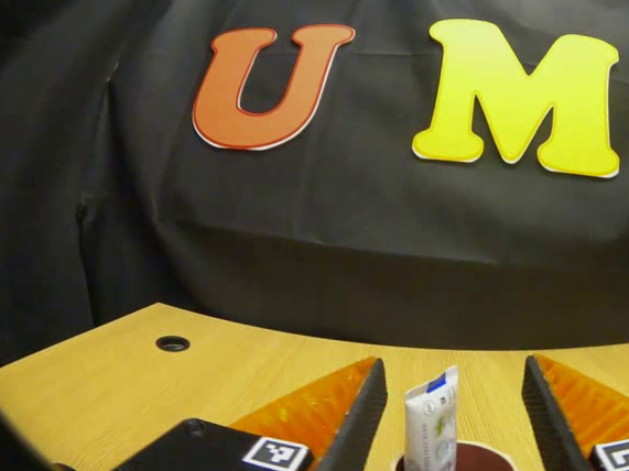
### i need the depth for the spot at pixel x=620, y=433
5.1 centimeters.

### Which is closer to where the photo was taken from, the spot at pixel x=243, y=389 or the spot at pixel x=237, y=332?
The spot at pixel x=243, y=389.

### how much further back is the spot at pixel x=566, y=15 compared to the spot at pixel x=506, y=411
7.5 centimeters.

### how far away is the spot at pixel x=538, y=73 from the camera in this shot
41.4 centimeters.

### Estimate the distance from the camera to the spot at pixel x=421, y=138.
47.5 centimeters.

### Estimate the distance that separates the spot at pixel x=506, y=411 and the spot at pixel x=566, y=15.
71.7 centimeters.

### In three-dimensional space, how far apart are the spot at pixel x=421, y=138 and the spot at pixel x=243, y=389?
44.7 centimeters.

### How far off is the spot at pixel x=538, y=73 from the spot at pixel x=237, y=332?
67.2 centimeters.

